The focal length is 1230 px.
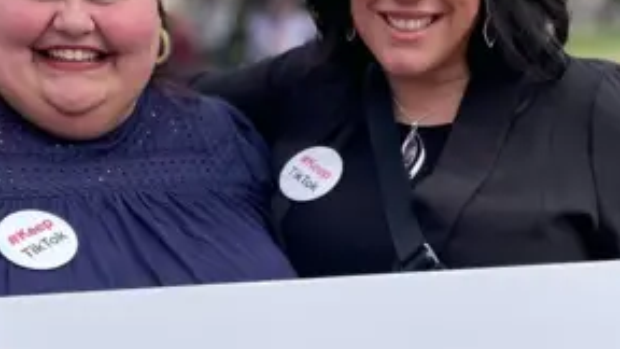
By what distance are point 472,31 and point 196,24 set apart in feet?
65.5

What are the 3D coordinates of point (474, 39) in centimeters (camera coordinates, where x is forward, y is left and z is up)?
(210, -28, 23)

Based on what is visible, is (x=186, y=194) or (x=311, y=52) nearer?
(x=186, y=194)

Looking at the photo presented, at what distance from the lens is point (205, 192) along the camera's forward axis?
202 cm

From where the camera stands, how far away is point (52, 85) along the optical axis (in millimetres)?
1872

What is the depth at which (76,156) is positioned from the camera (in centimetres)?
193

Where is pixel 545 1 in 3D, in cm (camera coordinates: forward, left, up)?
(210, -40, 29)

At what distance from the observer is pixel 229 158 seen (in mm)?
2105

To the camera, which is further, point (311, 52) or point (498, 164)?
point (311, 52)

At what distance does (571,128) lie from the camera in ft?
6.54

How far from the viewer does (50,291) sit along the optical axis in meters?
1.80

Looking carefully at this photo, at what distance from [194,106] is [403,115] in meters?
0.36

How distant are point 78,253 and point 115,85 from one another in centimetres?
27

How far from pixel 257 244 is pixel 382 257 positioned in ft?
0.67

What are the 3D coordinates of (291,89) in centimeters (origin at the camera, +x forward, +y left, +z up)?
(234, 4, 16)

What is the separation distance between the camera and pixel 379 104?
212 cm

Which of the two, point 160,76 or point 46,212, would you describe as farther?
point 160,76

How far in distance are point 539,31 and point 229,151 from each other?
56cm

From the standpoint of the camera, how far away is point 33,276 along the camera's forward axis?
5.90 ft

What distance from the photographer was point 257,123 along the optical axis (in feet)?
7.78

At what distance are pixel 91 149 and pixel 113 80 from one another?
0.12 m
